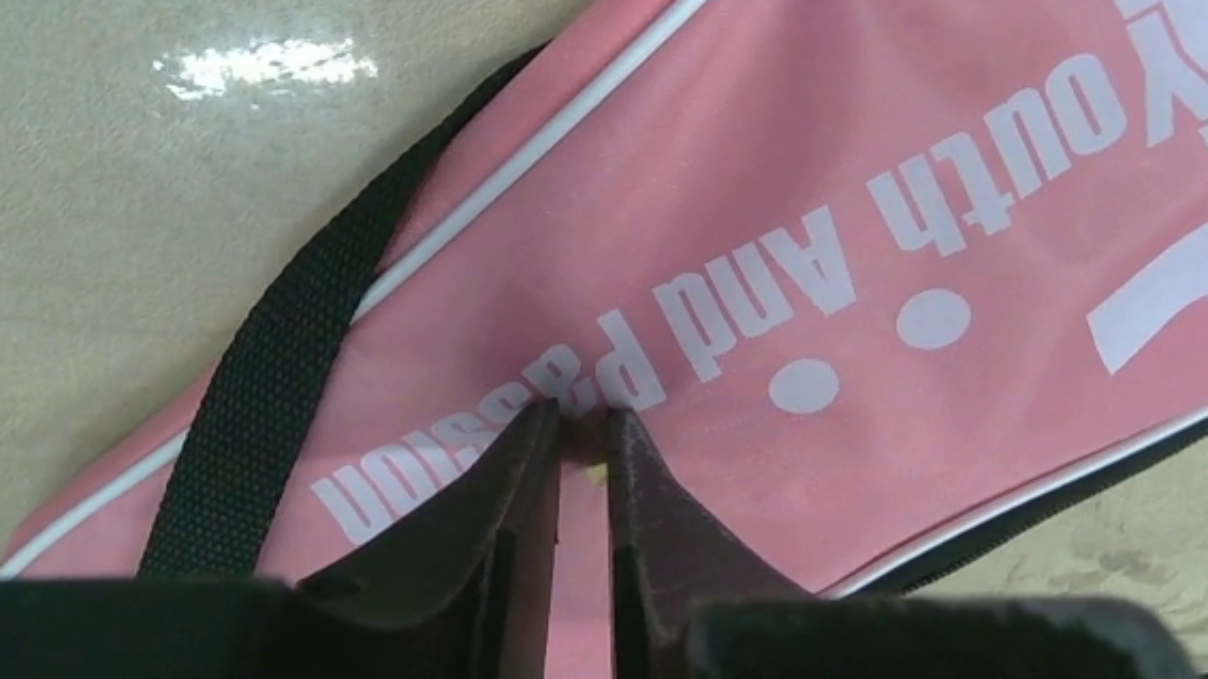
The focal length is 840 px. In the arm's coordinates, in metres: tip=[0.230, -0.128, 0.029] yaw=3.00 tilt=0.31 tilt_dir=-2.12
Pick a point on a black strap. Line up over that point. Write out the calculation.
Black strap: at (276, 383)
Spot straight below the gripper: (583, 409)
Gap right in the picture ≈ -0.053 m
Gap up in the picture ≈ 0.009 m
Picture right, in the arm's axes = (cos(yaw), sin(yaw)) = (cos(3.00), sin(3.00)) = (-0.990, 0.141)
Picture up, in the arm's axes = (-sin(yaw), cos(yaw)) = (-0.141, -0.990)
Move = gap right * picture right + gap up * picture up = -0.053 * (-0.990, 0.141) + 0.009 * (-0.141, -0.990) = (0.051, -0.016) m
Target = tip + move = (0.230, -0.128) + (0.051, -0.016) = (0.281, -0.144) m
Distance to move = sqrt(0.051^2 + (-0.016)^2) = 0.053 m
Lined up before moving (within 0.02 m)? 0.053 >= 0.02, so no
